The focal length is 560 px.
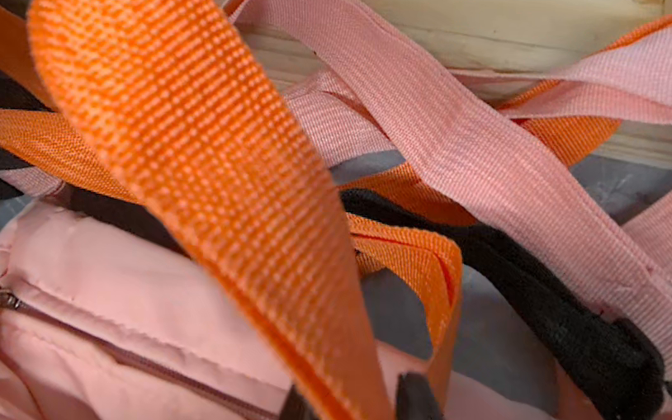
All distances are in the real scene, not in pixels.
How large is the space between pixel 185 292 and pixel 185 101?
133 millimetres

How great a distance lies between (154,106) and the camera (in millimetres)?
79

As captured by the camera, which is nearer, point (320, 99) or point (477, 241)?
point (477, 241)

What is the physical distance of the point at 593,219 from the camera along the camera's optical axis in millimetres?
188

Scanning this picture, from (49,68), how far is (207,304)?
13.0 centimetres

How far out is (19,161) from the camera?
0.243 m

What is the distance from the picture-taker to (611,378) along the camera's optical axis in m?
0.188

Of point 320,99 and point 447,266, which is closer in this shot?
point 447,266

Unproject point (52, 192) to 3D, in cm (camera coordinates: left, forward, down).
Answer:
(12.7, 25.9, -1.0)

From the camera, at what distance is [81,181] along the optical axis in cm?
21.9

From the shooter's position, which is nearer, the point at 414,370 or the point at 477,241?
the point at 414,370

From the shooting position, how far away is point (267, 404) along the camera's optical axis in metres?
0.188

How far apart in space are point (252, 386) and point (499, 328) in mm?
112

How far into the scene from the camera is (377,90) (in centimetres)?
23.7

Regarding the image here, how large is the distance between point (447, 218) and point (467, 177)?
25 mm

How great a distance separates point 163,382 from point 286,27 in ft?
0.480

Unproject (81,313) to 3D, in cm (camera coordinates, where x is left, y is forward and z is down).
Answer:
(8.9, 21.0, 3.2)

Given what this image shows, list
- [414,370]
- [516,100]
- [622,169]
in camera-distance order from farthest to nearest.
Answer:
[622,169] > [516,100] > [414,370]

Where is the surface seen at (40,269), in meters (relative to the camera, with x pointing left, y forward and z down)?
(0.110, 0.221, 0.018)

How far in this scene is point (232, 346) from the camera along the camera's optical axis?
19.5 cm

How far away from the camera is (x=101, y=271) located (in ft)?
0.696

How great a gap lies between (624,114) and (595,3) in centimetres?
15.3

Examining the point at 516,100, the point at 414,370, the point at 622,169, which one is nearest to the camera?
the point at 414,370
